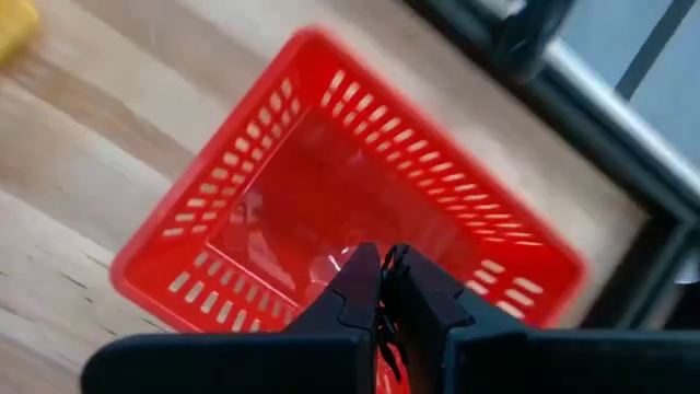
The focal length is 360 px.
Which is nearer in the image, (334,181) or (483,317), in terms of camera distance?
(483,317)

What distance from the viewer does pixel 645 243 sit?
21.6 centimetres

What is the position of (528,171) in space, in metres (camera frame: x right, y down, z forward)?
(0.099, -0.015, 0.205)

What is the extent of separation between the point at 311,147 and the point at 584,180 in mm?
164

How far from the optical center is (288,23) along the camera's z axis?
0.570 feet

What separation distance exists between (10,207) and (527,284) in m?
0.239

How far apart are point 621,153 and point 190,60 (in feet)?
0.756

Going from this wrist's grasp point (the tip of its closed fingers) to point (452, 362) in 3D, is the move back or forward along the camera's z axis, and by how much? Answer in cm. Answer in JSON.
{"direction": "back", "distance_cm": 5.1}

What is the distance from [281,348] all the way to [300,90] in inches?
5.13

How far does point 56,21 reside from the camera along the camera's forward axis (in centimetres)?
15.6

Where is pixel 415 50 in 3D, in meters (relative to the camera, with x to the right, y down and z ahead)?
(0.030, -0.077, 0.186)

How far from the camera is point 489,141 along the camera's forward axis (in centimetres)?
19.8

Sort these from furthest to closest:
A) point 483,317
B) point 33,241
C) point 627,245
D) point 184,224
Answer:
point 627,245 > point 33,241 > point 184,224 > point 483,317

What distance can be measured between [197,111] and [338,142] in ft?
0.228

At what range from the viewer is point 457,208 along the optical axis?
180 mm

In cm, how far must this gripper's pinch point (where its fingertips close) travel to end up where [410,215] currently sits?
8.4

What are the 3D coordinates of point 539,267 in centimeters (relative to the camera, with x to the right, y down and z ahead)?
(8.5, 3.3, 16.5)

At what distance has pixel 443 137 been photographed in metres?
0.133

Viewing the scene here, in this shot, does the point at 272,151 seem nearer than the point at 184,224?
No

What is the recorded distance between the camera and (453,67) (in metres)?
0.190

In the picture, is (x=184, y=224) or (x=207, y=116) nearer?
(x=184, y=224)

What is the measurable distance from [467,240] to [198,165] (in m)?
0.144

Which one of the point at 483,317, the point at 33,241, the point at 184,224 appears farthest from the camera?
the point at 33,241

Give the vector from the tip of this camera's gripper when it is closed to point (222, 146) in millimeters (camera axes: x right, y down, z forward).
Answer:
(-56, -36, 9)

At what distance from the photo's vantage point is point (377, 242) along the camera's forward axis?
18.9 centimetres

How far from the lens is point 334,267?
0.608 feet

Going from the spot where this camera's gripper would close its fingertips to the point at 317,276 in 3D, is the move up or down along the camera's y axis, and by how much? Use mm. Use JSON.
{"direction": "down", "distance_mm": 22}
